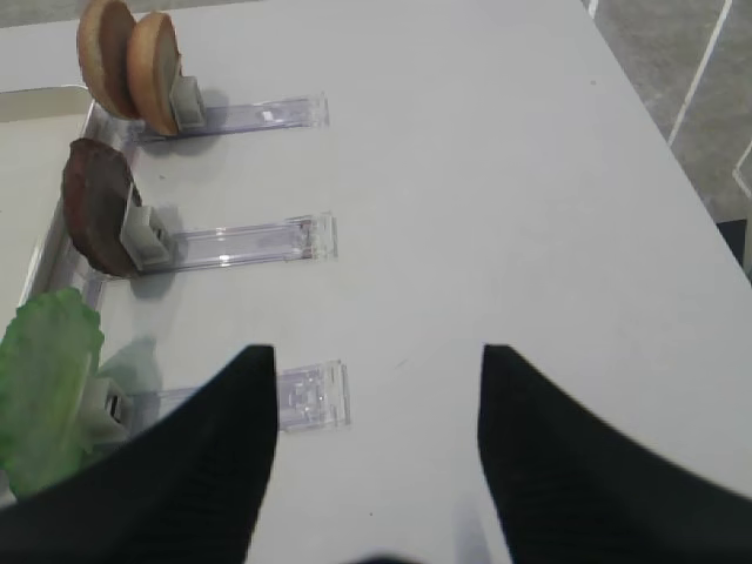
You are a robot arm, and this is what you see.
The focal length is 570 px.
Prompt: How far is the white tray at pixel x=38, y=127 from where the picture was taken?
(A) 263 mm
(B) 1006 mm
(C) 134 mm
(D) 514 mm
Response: D

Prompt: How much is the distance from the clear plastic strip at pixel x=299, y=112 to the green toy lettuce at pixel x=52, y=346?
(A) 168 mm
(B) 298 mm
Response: B

